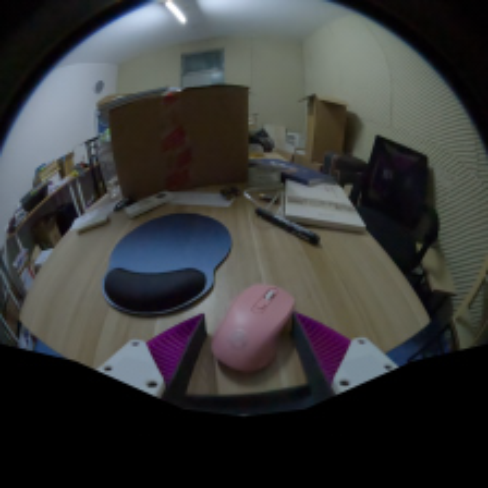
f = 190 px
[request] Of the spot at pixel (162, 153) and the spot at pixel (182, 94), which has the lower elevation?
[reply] The spot at pixel (162, 153)
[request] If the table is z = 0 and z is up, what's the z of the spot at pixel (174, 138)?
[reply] 16.3 cm
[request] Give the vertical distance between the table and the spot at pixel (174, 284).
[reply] 1.8 cm
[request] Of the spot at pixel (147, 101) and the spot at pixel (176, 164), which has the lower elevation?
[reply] The spot at pixel (176, 164)
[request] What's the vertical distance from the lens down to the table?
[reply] 19.2 cm
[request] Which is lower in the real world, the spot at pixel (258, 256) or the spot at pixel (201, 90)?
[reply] The spot at pixel (258, 256)
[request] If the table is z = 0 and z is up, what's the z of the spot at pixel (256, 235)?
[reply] 0.0 cm
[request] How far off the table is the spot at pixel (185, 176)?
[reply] 4.0 cm
